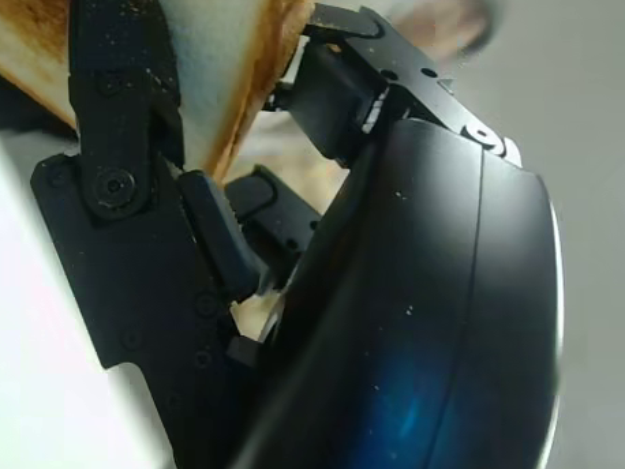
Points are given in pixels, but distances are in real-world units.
I'm wondering how far point <584, 10> is from point <618, 19>.
0.11 m
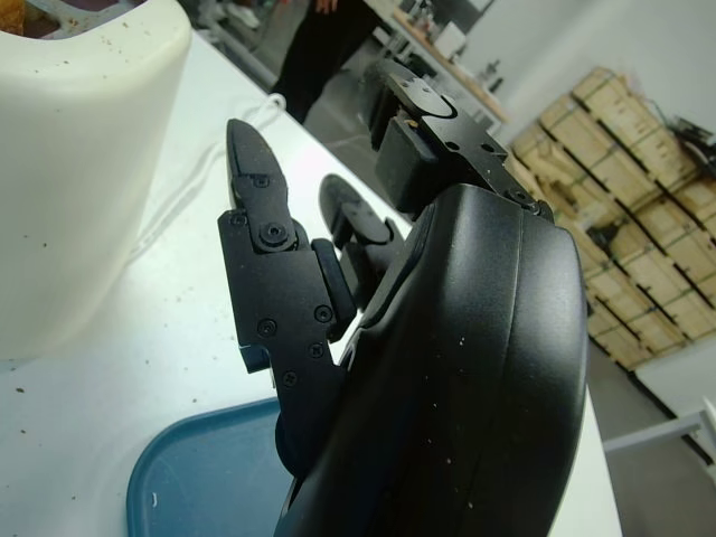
I'm wondering how far point <217, 37> is from point <694, 394>.
4.08 m
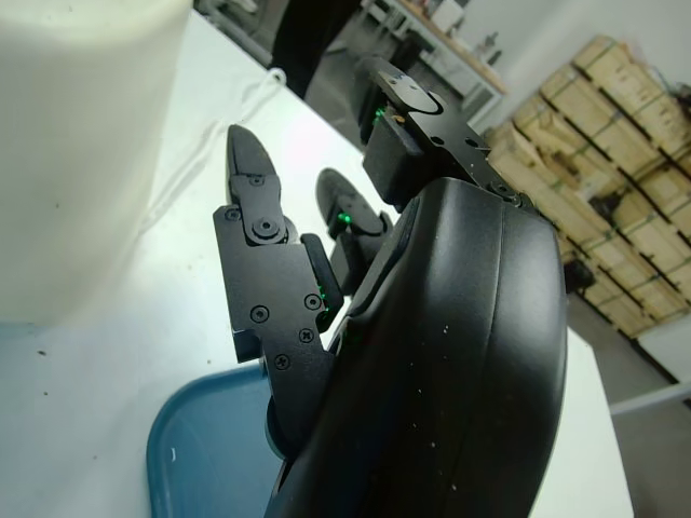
I'm wondering how far point <550, 60> is from point <660, 82>.
0.92 m
